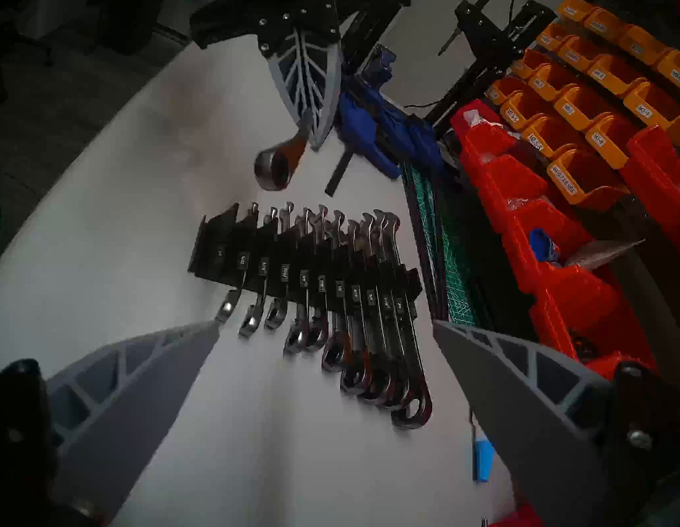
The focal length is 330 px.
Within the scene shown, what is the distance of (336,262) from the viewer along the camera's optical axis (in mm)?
299

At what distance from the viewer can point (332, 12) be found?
0.17m

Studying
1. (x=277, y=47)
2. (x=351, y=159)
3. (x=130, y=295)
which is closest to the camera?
(x=277, y=47)

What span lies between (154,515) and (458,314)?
1.248 feet

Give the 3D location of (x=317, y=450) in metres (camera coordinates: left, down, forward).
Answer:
(0.016, 0.135, 0.229)

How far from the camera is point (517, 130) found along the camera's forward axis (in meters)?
0.56

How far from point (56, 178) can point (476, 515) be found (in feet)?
5.02

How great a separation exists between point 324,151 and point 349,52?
12.21 inches

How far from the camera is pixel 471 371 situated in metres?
0.09

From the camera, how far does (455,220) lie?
22.85 inches

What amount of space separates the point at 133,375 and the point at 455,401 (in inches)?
13.18

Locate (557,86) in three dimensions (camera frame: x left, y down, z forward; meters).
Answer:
(-0.416, -0.329, 0.537)

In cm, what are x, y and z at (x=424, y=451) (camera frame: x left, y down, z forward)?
(-7.5, 16.7, 27.9)

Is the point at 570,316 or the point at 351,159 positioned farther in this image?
the point at 351,159

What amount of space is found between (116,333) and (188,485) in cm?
10.3

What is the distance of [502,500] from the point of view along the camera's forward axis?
294mm

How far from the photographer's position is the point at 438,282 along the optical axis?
42.7 centimetres

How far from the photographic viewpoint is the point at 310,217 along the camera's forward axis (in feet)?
1.10

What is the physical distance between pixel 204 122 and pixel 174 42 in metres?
2.35

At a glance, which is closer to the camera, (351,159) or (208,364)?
(208,364)

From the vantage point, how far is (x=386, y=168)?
52.3 centimetres

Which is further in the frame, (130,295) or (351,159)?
(351,159)

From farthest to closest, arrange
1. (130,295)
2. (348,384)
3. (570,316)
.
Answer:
1. (570,316)
2. (348,384)
3. (130,295)
